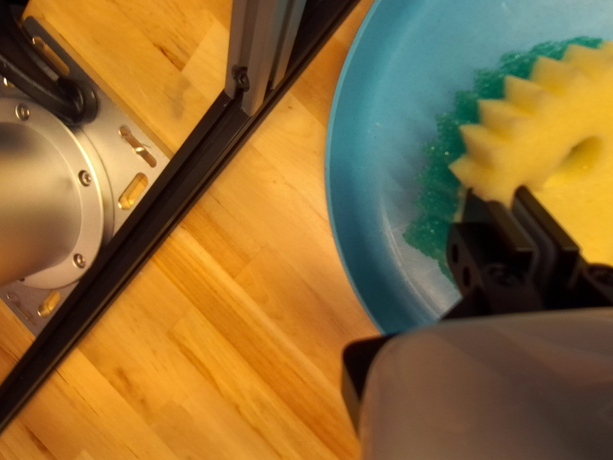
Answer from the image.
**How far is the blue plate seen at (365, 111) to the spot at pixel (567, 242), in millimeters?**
Approx. 123 mm.

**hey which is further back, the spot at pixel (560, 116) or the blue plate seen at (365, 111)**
The blue plate seen at (365, 111).

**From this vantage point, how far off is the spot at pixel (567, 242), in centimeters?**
Approx. 11.7 cm.

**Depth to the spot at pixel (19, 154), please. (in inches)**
Approx. 9.8 in.

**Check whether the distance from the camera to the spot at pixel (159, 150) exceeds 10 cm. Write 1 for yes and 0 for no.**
1

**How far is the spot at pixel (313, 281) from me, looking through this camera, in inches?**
Approx. 10.1 in.

